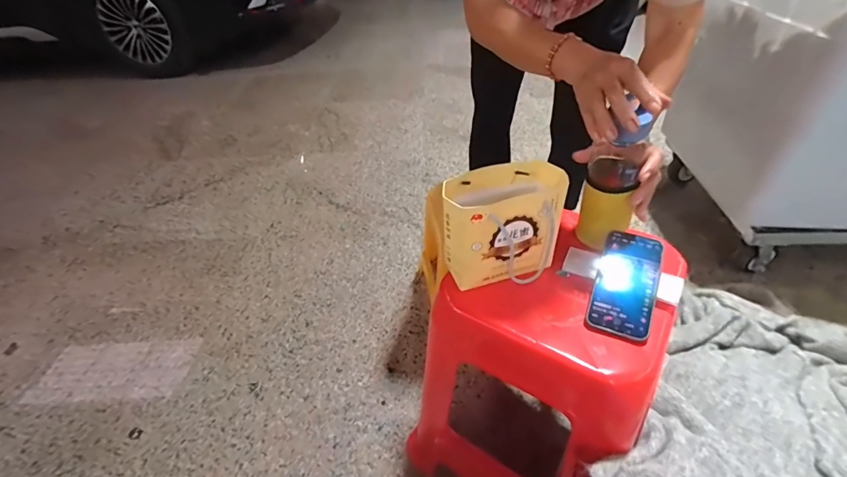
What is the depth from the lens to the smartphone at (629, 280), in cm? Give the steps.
Opposite edges: (635, 234), (614, 335)
Actual size parallel to the image plane: about 14.3 cm
Size in pixels = sqrt((635 - 614)^2 + (335 - 234)^2) = 103 px
Focal length: about 410 px
Depth = focal length * actual size / size in pixels = 410 * 14.3 / 103 = 56.9 cm
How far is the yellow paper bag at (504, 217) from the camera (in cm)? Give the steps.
Opposite edges: (502, 164), (502, 280)
Actual size parallel to the image plane: about 17.0 cm
Size in pixels = 280 - 164 = 116 px
Depth = focal length * actual size / size in pixels = 410 * 17.0 / 116 = 60.1 cm
